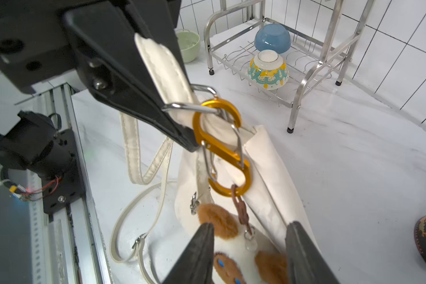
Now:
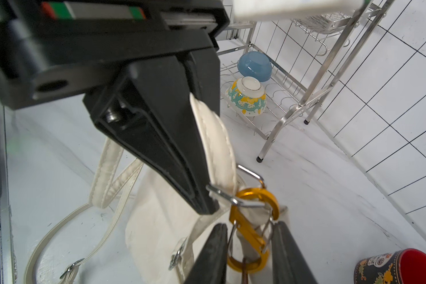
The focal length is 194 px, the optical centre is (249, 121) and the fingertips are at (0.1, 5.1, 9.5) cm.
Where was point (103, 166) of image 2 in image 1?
[128, 142]
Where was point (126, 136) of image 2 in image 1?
[116, 98]
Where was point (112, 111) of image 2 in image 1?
[95, 77]
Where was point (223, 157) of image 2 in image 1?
[171, 78]
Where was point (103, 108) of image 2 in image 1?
[87, 76]
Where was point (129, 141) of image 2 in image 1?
[120, 103]
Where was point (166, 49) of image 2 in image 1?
out of view
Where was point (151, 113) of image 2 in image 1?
[106, 60]
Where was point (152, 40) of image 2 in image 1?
out of view
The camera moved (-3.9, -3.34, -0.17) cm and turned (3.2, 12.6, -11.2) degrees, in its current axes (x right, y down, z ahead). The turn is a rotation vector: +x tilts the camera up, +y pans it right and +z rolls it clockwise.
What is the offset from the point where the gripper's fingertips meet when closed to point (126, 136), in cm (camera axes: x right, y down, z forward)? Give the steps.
Same point in image 1: (116, 98)
Lens distortion: small
Without the rotation = (116, 98) rotated by (-3.2, -12.6, 11.2) degrees = (51, 70)
Disparity in x = 51 − 126 = -75 px
Pixels from centre = 51 − 249 = -198 px
Depth = (focal length × move right − pixels from centre × move ahead) / disparity = (194 × (-3.9) − (-198) × (-0.17)) / (-75) = (-756.6 − 33.66) / (-75) = -790.26 / (-75) = 10.5 cm
Right of the camera = (x − centre x) × depth / focal length = (126 − 249) × 10.5 / 194 = -6.7 cm
Down from the camera = (y − centre y) × depth / focal length = (136 − 121) × 10.5 / 194 = 0.8 cm
Offset = (right, down, depth) − fingertips = (-6.7, 0.8, 10.5) − (0.1, 5.1, 9.5) = (-6.8, -4.3, 1.0) cm
Between the fingers? no
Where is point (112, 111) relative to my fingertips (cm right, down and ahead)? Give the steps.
Same point in image 1: (95, 77)
Lens distortion: small
Without the rotation = (95, 77) rotated by (-3.2, -12.6, 11.2) degrees = (28, 40)
Disparity in x = 28 − 112 = -84 px
Pixels from centre = 28 − 249 = -221 px
Depth = (focal length × move right − pixels from centre × move ahead) / disparity = (194 × (-3.9) − (-221) × (-0.17)) / (-84) = (-756.6 − 37.57) / (-84) = -794.17 / (-84) = 9.5 cm
Right of the camera = (x − centre x) × depth / focal length = (112 − 249) × 9.5 / 194 = -6.7 cm
Down from the camera = (y − centre y) × depth / focal length = (111 − 121) × 9.5 / 194 = -0.5 cm
Offset = (right, down, depth) − fingertips = (-6.7, -0.5, 9.5) − (0.1, 5.1, 9.5) = (-6.8, -5.6, 0.0) cm
Between the fingers? no
